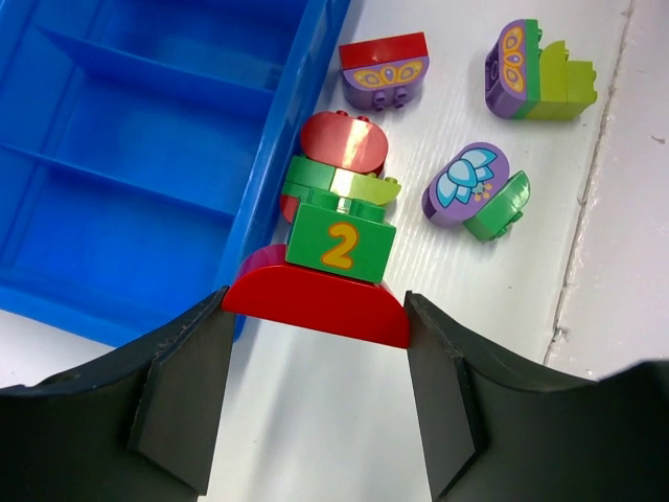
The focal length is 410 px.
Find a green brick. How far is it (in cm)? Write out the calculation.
Location: (324, 230)
Edge pixels: (294, 223), (390, 248)
Size in pixels = sqrt((390 - 294)^2 + (248 - 223)^2) = 99 px
Physical size ≈ 3.1 cm
Distance from the camera = focal length * physical size / size in pixels = 410 * 3.1 / 99 = 12.8 cm
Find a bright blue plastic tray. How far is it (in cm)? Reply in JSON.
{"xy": [154, 114], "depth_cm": 32.2}
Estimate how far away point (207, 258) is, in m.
0.309
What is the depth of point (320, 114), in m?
0.291
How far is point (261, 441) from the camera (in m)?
0.293
